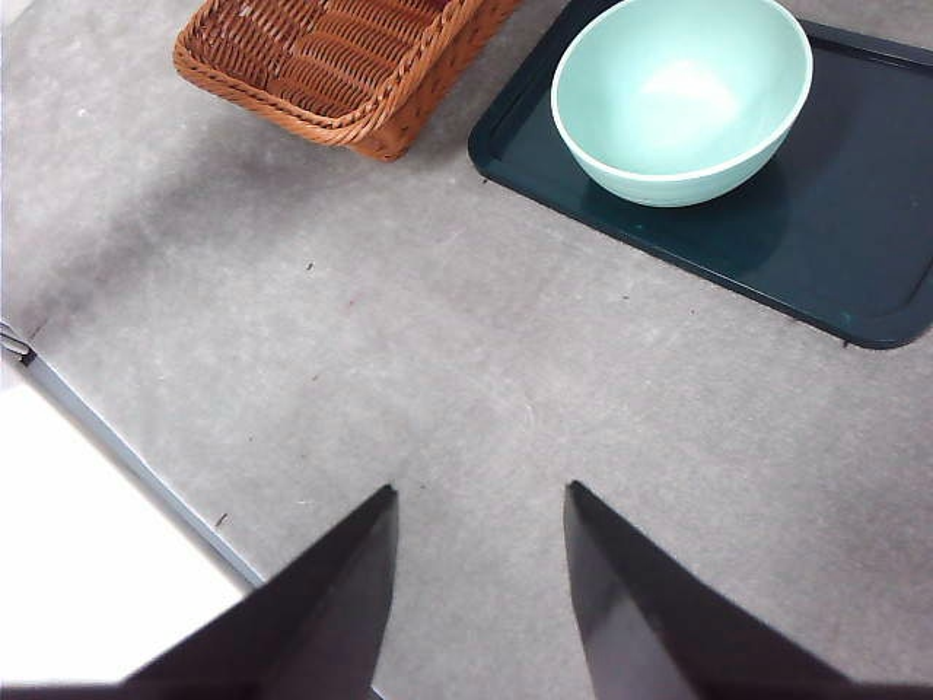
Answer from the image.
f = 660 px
Direction to move the gripper sideways, away from the wicker basket at (354, 73): right.
The wicker basket at (354, 73) reaches the pale teal ceramic bowl at (678, 95) after moving, by the camera's directions, 197 mm right, 49 mm down and 87 mm back.
